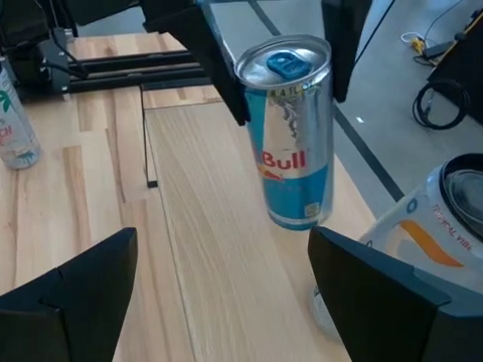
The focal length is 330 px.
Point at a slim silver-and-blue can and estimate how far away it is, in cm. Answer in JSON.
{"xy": [290, 136], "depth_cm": 18.8}
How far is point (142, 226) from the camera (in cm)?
45.0
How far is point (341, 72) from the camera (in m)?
0.17
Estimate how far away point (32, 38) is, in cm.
51.1
